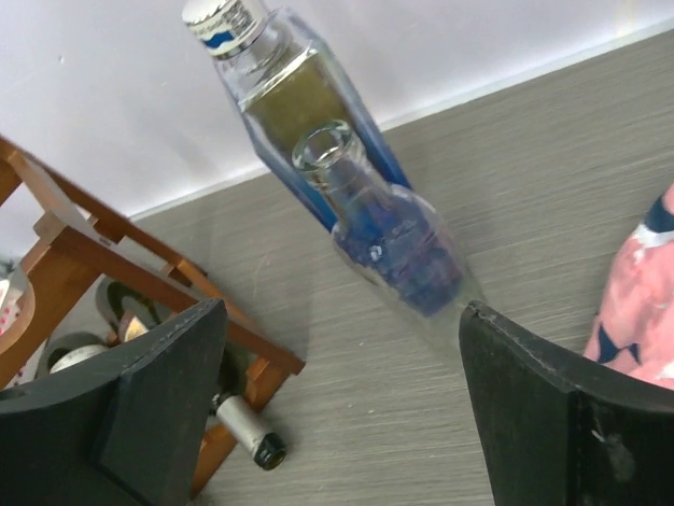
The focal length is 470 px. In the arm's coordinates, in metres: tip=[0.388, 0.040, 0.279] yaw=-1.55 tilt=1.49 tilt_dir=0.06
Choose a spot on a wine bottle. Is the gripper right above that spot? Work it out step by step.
Wine bottle: pixel (289, 86)
Spot straight below the gripper: (499, 460)
Error right in the image ≈ -0.023 m
Error up in the image ≈ 0.119 m
Image right, in the arm's axes = (cos(yaw), sin(yaw)) = (cos(-1.55), sin(-1.55)) = (0.021, -1.000)
Image up, in the arm's axes = (-sin(yaw), cos(yaw)) = (1.000, 0.021)
Move = error right × image right + error up × image up = -0.023 × (0.021, -1.000) + 0.119 × (1.000, 0.021) = (0.119, 0.025) m
Target = tip + move = (0.388, 0.040) + (0.119, 0.025) = (0.507, 0.065) m
Length of the move = √(0.119² + 0.025²) = 0.122 m
Lined up (within 0.02 m)? 0.122 ≥ 0.02, so no
